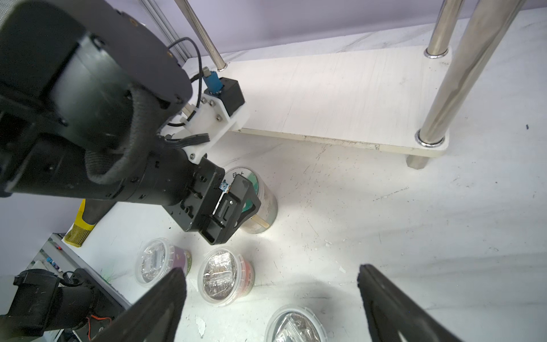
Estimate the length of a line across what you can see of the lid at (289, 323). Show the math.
True size ≈ 5.9 cm
Endpoints: (268, 323), (320, 323)
Size in pixels = 320 − 268 = 52 px
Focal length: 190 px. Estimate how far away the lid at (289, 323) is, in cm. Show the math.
Depth = focal length × true size ÷ size in pixels = 190 × 5.9 ÷ 52 = 21.6 cm
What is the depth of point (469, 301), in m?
0.217
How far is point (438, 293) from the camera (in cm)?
22.9
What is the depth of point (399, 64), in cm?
32.4
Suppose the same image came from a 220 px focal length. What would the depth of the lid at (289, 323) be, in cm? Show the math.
Depth = focal length × true size ÷ size in pixels = 220 × 5.9 ÷ 52 = 25.0 cm
